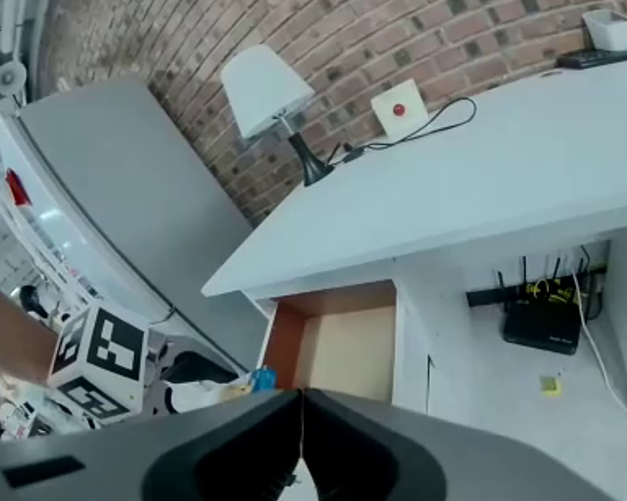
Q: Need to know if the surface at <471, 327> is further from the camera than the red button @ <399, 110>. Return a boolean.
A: True
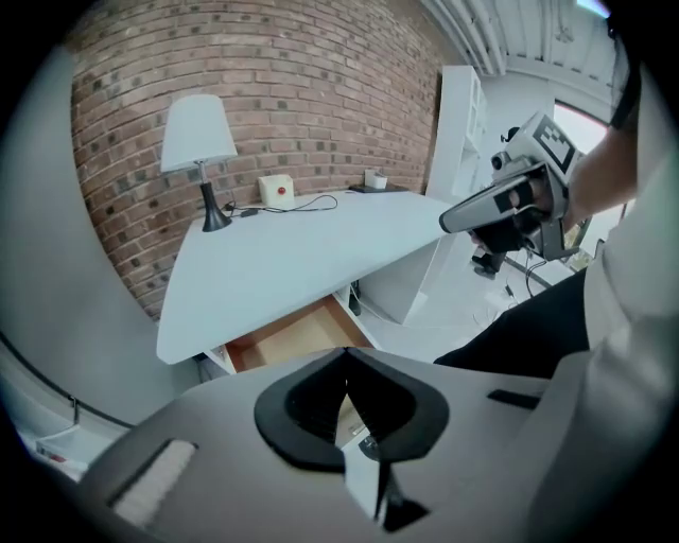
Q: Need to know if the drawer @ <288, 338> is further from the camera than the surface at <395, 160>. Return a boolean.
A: False
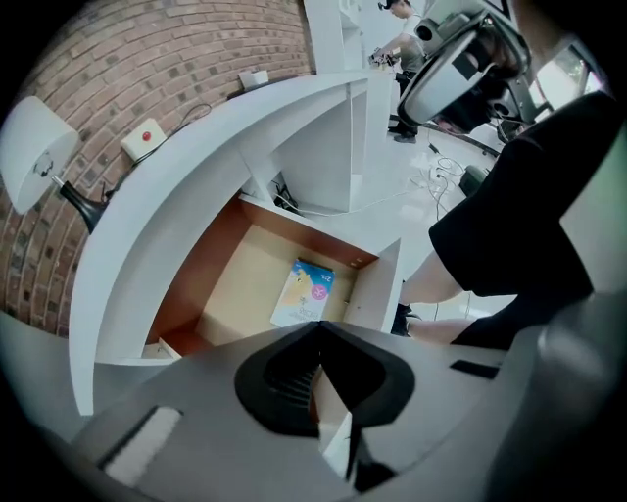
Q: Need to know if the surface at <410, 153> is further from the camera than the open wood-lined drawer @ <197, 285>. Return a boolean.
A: True
